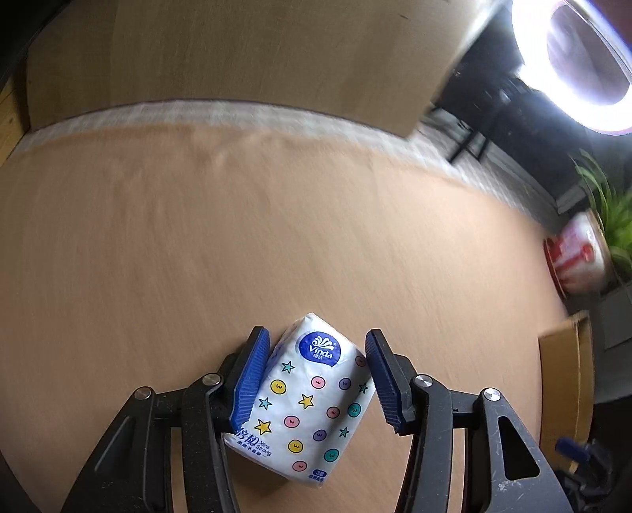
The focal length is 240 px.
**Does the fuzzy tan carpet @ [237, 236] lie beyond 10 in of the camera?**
No.

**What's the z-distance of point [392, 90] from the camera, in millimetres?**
Around 216 mm.

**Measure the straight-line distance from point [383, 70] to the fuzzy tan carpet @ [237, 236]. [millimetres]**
241 mm

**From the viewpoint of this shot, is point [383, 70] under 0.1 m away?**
No.

